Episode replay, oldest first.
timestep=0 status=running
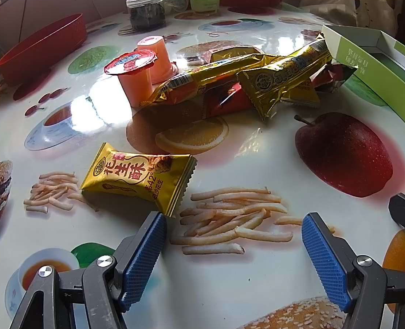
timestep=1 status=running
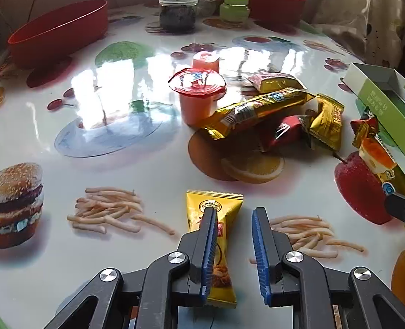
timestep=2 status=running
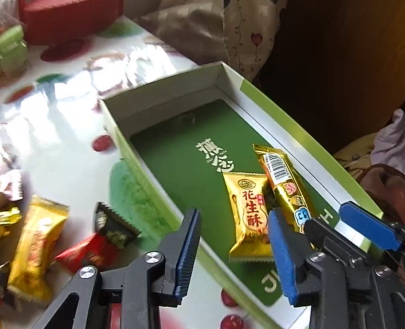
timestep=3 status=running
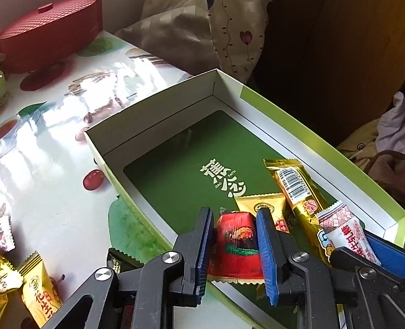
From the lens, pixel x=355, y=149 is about 694 millimeters away.
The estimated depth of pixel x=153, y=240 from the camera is 150 millimeters.
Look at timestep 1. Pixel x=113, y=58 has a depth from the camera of 278 millimeters.
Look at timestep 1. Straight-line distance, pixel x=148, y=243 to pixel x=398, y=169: 195 millimeters.
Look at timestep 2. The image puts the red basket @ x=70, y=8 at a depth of 258 millimeters.
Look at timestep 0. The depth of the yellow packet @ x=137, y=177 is 125 millimeters.
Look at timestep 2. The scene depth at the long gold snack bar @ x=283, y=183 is 179 millimeters.
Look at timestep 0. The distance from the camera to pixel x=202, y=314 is 94 millimeters.
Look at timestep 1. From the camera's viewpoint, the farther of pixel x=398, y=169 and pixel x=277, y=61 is pixel x=277, y=61.
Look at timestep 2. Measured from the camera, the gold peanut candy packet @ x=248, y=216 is 159 millimeters away.
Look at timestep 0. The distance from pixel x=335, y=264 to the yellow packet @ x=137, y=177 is 108 millimeters.
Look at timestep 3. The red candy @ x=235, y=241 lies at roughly 117 millimeters from the camera.
